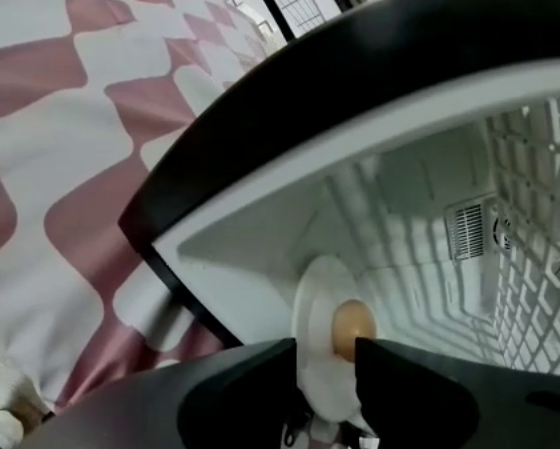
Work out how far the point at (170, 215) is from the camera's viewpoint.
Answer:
About 7.7cm
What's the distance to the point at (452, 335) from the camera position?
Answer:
About 23.2cm
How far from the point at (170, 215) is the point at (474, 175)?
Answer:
About 29.1cm
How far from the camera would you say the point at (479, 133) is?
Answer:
About 14.7cm
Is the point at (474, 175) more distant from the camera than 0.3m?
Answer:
No
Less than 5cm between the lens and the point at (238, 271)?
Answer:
No
